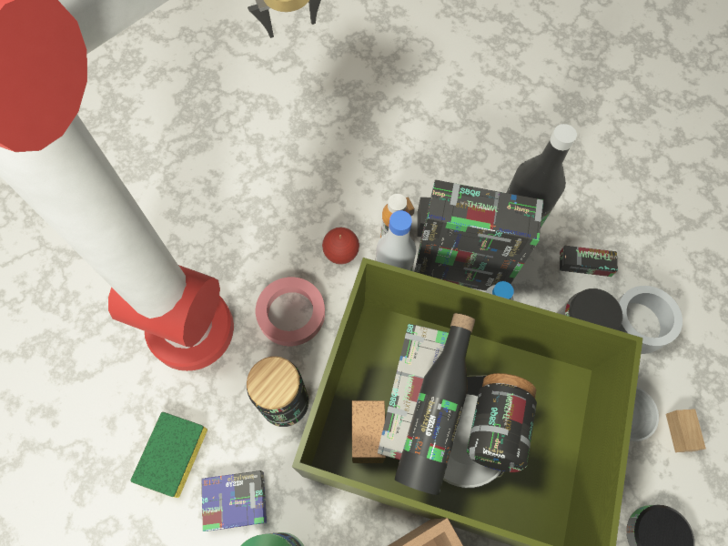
what's the real distance the jar near (503, 423) to pixel (249, 52) Answer: about 88.3 cm
What is the depth value of the jar near (503, 423)? Answer: about 78.0 cm
From the camera, how far is the box near (588, 261)? Answer: about 101.1 cm
How far off is pixel (14, 180) from whoever took this picture? Answer: about 48.4 cm
